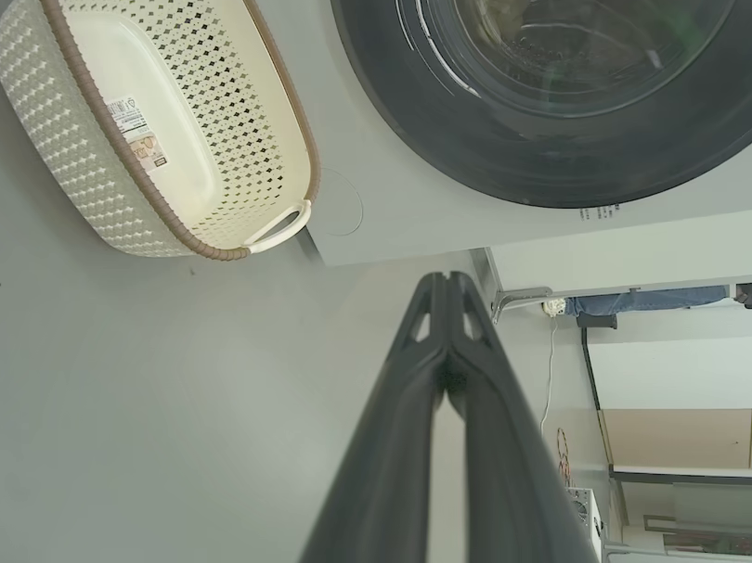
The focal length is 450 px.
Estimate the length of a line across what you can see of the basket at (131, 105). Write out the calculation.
Real size ≈ 24.7 cm
Endpoints: (37, 150), (271, 39)
Size in the image = √((271 − 37)² + (150 − 39)²) = 259 px
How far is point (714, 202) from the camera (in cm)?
50.1
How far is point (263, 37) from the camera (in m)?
0.499
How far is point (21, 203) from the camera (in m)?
0.392
